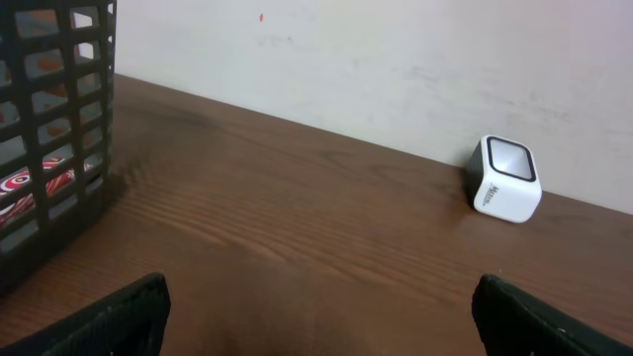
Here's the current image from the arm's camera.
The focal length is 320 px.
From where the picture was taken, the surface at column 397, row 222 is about 424 mm away.
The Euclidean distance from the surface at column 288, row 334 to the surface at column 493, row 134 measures 507 mm.
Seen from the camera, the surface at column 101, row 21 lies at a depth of 205 mm.
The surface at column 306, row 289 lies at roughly 303 mm from the camera.
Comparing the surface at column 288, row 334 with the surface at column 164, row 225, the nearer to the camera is the surface at column 288, row 334.
